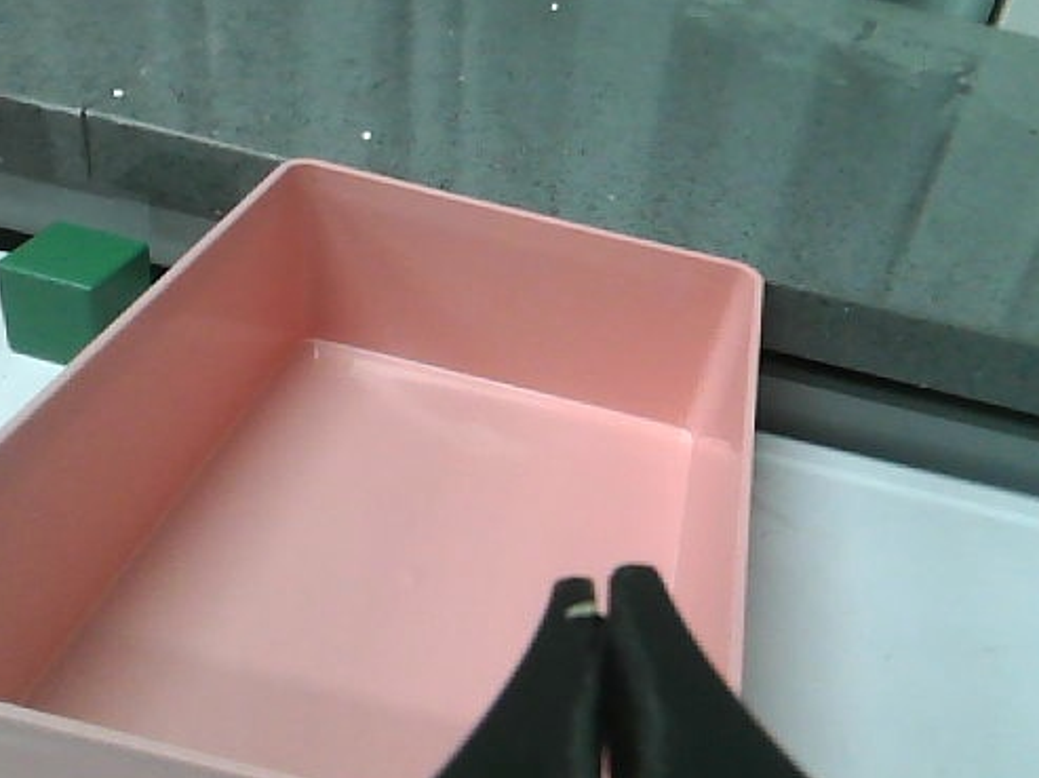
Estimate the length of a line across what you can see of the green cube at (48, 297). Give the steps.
True size ≈ 6.9 cm
Edges: (7, 336), (115, 235)
Size in pixels = sqrt((115 - 7)^2 + (336 - 235)^2) = 148 px
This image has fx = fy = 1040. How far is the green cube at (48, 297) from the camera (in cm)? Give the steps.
Distance from the camera = focal length * true size / size in pixels = 1040 * 6.9 / 148 = 48.5 cm
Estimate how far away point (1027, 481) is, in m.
0.573
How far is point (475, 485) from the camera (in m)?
0.486
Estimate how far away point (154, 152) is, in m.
0.526
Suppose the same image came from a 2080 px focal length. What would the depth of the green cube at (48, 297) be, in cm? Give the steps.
Distance from the camera = focal length * true size / size in pixels = 2080 * 6.9 / 148 = 97.0 cm
